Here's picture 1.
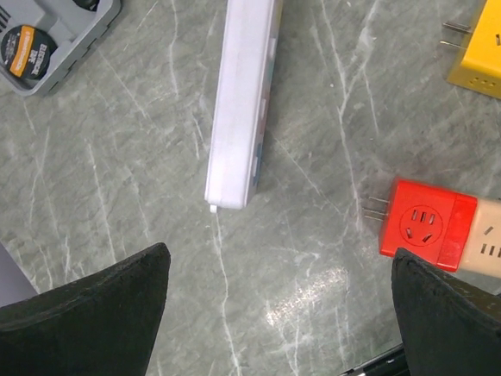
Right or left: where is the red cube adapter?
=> right
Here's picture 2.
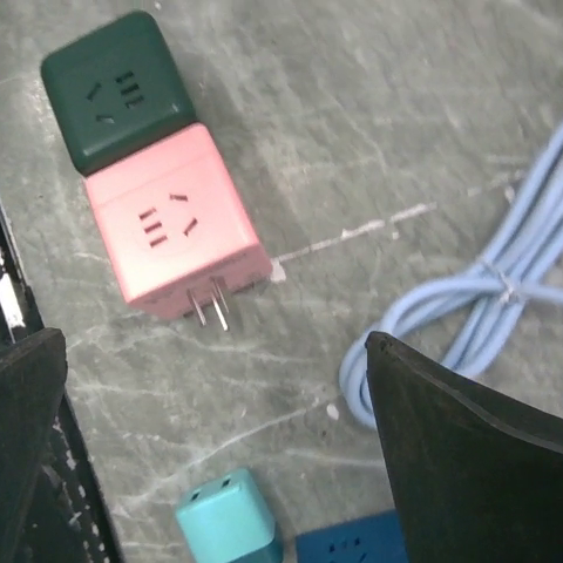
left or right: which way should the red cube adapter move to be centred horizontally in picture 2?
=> right
